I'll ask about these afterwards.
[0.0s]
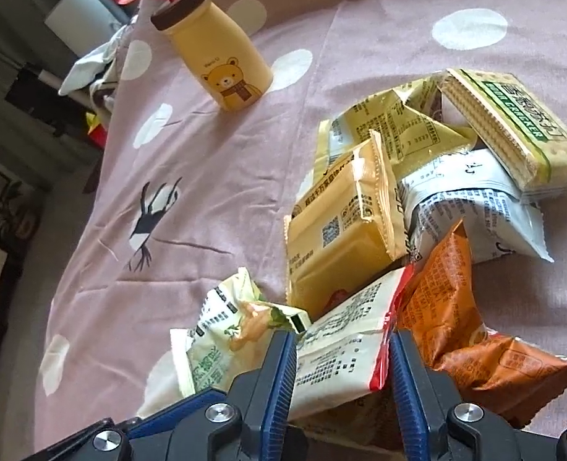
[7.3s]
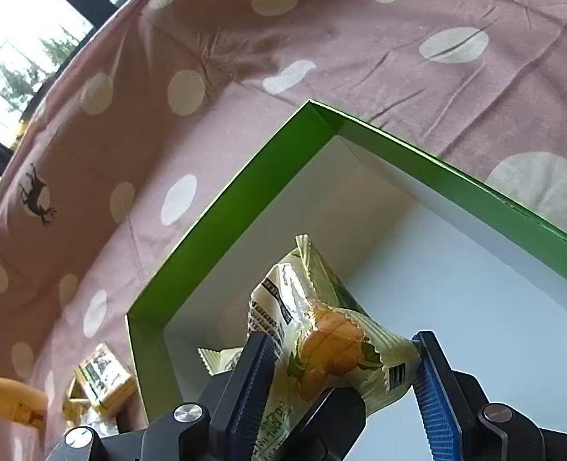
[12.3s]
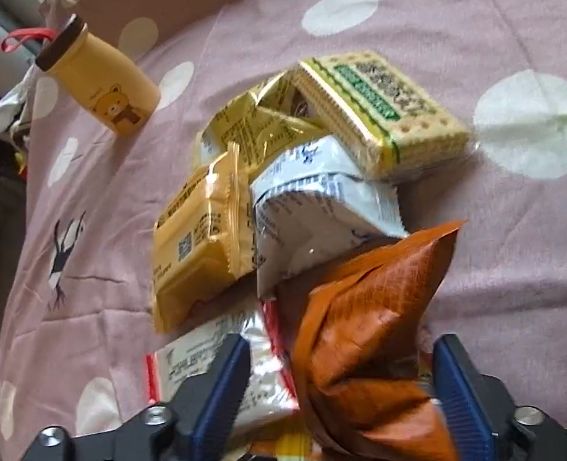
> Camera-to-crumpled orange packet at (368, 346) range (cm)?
Maybe 10.6 cm.
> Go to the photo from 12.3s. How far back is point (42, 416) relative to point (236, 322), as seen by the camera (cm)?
by 7.7 cm
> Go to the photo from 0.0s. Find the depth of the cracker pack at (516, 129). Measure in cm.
The cracker pack at (516, 129) sits about 16.2 cm away.
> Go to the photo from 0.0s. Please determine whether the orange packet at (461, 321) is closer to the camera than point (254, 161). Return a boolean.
True
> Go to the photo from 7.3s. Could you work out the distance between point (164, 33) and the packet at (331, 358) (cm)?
I get 57.3 cm.
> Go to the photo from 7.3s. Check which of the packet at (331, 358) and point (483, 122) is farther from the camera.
Point (483, 122) sits farther back.
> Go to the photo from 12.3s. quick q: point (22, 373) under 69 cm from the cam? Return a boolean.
True
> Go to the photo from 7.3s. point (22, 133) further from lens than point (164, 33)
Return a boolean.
True
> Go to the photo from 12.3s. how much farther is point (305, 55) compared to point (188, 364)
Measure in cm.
Something like 7.7 cm.
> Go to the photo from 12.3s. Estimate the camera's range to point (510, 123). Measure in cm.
Depth: 16.2 cm.
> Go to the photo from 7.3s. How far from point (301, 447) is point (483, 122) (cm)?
Best guess: 24.0 cm.
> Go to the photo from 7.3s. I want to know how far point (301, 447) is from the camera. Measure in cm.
Point (301, 447) sits about 8.7 cm away.
